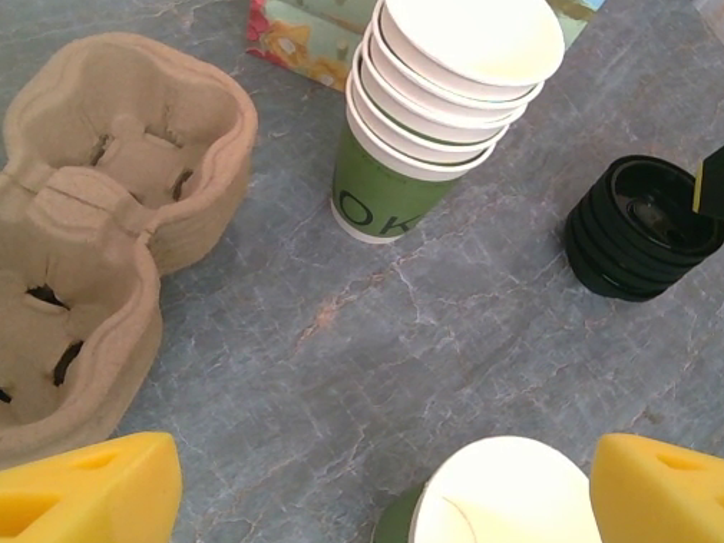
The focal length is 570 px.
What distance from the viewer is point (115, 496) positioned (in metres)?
0.075

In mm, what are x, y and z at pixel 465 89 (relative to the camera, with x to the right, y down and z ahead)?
(45, -79, 240)

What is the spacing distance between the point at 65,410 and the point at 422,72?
7.63 inches

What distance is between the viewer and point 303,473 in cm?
31.4

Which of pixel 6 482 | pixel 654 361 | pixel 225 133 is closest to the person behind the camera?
pixel 6 482

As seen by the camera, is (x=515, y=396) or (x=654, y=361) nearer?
(x=515, y=396)

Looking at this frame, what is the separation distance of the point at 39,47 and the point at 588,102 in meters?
0.455

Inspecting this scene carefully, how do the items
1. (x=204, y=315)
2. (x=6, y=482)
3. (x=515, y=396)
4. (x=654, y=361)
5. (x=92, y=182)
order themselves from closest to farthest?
1. (x=6, y=482)
2. (x=92, y=182)
3. (x=204, y=315)
4. (x=515, y=396)
5. (x=654, y=361)

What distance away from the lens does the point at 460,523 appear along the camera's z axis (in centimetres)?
22.8

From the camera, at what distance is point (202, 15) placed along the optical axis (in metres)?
0.439

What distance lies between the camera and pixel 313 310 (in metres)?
0.357

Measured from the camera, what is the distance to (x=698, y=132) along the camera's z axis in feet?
1.784

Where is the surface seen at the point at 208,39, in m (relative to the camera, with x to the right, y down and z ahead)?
(-0.118, -0.179, 0.429)

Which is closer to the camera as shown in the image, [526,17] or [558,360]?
[526,17]

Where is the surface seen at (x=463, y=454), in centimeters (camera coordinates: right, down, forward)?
(4.1, 7.4, 22.9)

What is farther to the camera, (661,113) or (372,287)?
(661,113)

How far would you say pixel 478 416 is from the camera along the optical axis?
1.166ft

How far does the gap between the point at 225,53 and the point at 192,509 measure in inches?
12.53

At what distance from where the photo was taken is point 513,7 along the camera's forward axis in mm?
261

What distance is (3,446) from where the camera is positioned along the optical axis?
197mm

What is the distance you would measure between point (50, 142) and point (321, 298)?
0.173 meters

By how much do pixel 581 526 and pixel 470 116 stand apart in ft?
0.595

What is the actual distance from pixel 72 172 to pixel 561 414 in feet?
1.044
